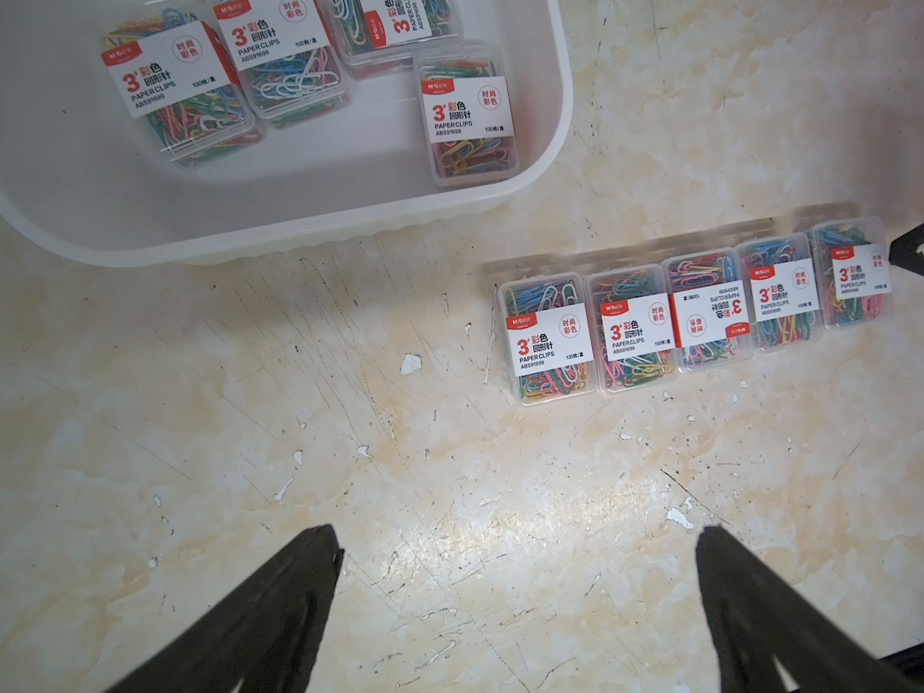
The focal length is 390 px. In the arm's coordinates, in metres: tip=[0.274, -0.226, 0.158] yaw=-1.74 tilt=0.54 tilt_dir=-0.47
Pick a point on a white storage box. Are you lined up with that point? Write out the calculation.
White storage box: pixel (336, 177)
Going straight down, the gripper lands at: (467, 431)
Error right in the image ~ -0.076 m
Error up in the image ~ 0.142 m
Image right, in the arm's axes = (cos(yaw), sin(yaw)) = (cos(-1.74), sin(-1.74)) = (-0.168, -0.986)
Image up, in the arm's axes = (-sin(yaw), cos(yaw)) = (0.986, -0.168)
Move = error right * image right + error up * image up = -0.076 * (-0.168, -0.986) + 0.142 * (0.986, -0.168) = (0.153, 0.051) m
Goal = tip + move = (0.274, -0.226) + (0.153, 0.051) = (0.427, -0.175) m
Distance to move = sqrt(0.153**2 + 0.051**2) = 0.161 m
Lined up (within 0.02 m)? 0.161 >= 0.02, so no
